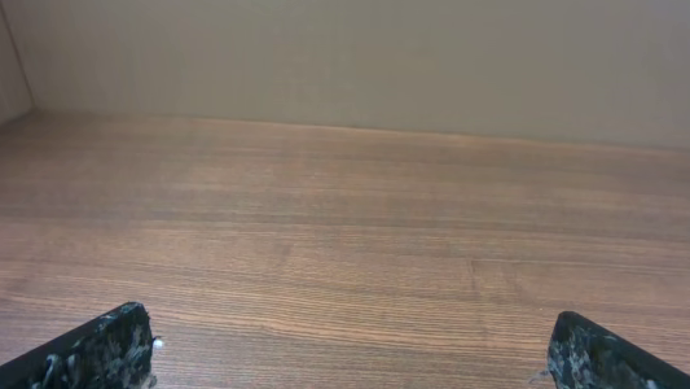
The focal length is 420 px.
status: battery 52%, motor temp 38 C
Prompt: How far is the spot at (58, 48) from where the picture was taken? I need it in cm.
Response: It's about 62 centimeters away.

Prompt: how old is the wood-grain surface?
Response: can't tell from the photo

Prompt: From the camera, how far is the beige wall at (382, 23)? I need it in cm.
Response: Looks like 55 centimeters.

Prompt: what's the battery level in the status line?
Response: 52%

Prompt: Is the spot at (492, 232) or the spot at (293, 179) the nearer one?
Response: Pretty sure it's the spot at (492, 232).

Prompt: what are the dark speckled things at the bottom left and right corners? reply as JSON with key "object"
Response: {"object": "gripper fingers"}

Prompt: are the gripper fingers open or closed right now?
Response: open, spread wide apart

